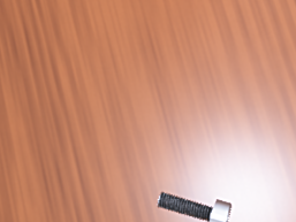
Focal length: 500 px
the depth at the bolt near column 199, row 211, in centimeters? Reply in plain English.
The bolt near column 199, row 211 has a depth from the camera of 17 cm.

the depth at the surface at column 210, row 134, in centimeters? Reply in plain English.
The surface at column 210, row 134 has a depth from the camera of 18 cm.

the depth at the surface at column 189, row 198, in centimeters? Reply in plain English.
The surface at column 189, row 198 has a depth from the camera of 18 cm.

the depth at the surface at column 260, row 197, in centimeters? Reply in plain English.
The surface at column 260, row 197 has a depth from the camera of 18 cm.

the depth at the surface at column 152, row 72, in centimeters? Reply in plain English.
The surface at column 152, row 72 has a depth from the camera of 19 cm.

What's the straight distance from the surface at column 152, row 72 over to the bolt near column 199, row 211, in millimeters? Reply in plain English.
The distance from the surface at column 152, row 72 to the bolt near column 199, row 211 is 56 mm.

